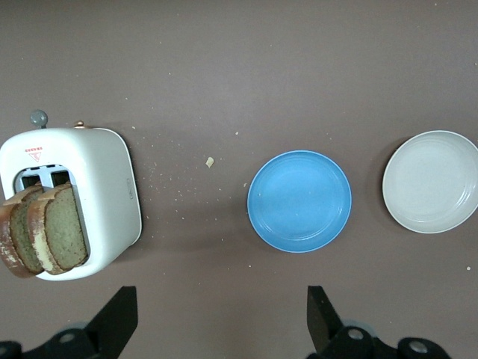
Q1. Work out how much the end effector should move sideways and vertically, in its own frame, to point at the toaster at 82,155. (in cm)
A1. 21.2 centimeters to the left; 7.9 centimeters up

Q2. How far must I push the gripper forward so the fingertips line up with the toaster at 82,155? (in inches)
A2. Approximately 9.6 inches

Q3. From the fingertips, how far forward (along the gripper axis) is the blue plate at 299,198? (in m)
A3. Approximately 0.402 meters

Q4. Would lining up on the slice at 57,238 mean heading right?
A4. No

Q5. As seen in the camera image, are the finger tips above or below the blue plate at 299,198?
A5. Below

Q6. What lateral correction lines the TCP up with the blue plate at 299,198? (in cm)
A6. 12.3 centimeters to the right

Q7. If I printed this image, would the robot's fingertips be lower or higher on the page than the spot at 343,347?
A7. Higher

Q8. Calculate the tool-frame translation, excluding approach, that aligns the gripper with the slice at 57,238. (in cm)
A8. 22.2 centimeters to the left; 2.6 centimeters down

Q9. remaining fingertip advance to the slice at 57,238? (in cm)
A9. Approximately 19.5 centimeters

